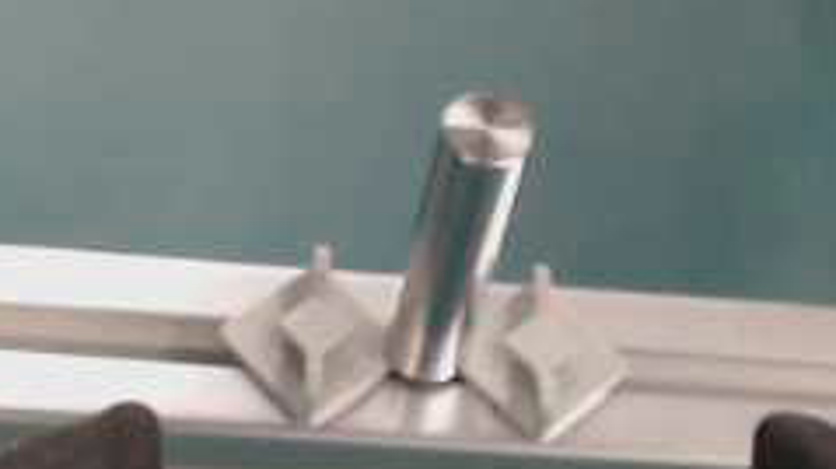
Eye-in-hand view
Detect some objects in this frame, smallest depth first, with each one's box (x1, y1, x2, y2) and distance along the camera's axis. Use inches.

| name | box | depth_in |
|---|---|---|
| metal cylindrical peg | [388, 94, 535, 385] | 11.3 |
| gray plastic clip | [220, 245, 388, 427] | 12.6 |
| gray plastic clip | [462, 266, 630, 441] | 12.7 |

